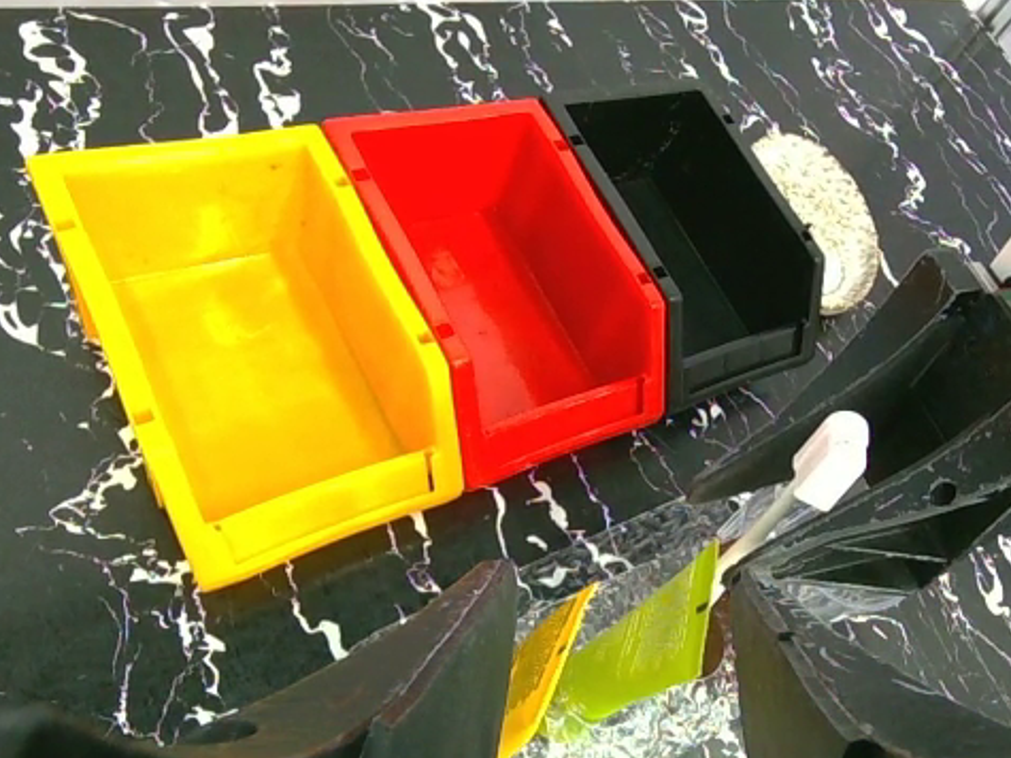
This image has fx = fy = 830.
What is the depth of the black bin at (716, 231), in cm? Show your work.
True size ≈ 18.0 cm
Edges: (650, 91), (761, 374)
Size in pixels = √((761 - 650)² + (374 - 91)²) = 304 px
Depth = focal length × true size / size in pixels = 830 × 18.0 / 304 = 49.1 cm
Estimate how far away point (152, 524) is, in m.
0.360
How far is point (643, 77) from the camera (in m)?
0.614
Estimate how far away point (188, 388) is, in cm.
38.8
